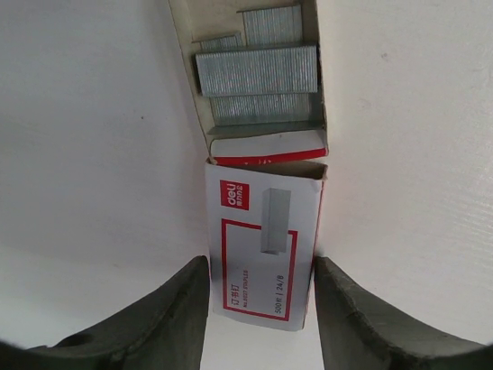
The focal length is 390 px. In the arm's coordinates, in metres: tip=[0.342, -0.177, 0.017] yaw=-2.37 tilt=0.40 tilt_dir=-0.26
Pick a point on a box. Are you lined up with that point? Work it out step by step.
Box: at (264, 198)
Where the gripper would land: (260, 265)
Offset right in the picture ≈ 0.004 m
Offset up in the picture ≈ 0.034 m
Picture right, in the arm's axes = (cos(yaw), sin(yaw)) = (cos(-2.37), sin(-2.37)) = (-0.717, -0.697)
Picture up, in the arm's axes = (-sin(yaw), cos(yaw)) = (0.697, -0.717)
Move = offset right × picture right + offset up × picture up = 0.004 × (-0.717, -0.697) + 0.034 × (0.697, -0.717) = (0.021, -0.027) m
New position = tip + move = (0.342, -0.177) + (0.021, -0.027) = (0.363, -0.204) m
Distance to move = √(0.021² + (-0.027)²) = 0.034 m
Lined up (within 0.02 m)? 0.034 ≥ 0.02, so no
